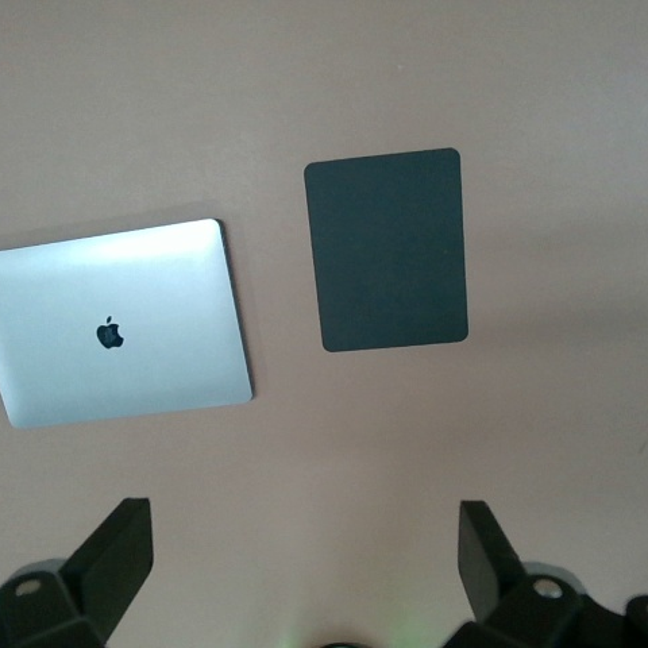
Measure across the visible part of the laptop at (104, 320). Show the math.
Physical size ≈ 21.2 cm
Edges: (92, 238), (120, 416)
Apparent size = √((120 - 92)² + (416 - 238)²) = 180 px
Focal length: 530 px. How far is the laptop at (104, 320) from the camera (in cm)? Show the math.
Depth = focal length × physical size / apparent size = 530 × 21.2 / 180 = 62.4 cm
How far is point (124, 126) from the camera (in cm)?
55.3
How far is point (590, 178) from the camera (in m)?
0.544
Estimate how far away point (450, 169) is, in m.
0.547
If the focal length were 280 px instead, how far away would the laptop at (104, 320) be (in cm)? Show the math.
Depth = focal length × physical size / apparent size = 280 × 21.2 / 180 = 33.0 cm
